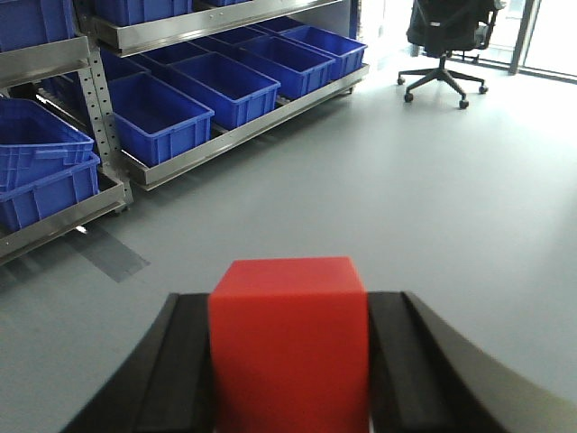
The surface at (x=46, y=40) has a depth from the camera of 133 cm.
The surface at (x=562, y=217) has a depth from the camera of 187 cm.
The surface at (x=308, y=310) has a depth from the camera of 9 cm.
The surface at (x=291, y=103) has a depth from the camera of 243 cm.
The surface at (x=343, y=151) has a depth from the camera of 243 cm.
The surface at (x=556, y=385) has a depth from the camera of 120 cm.
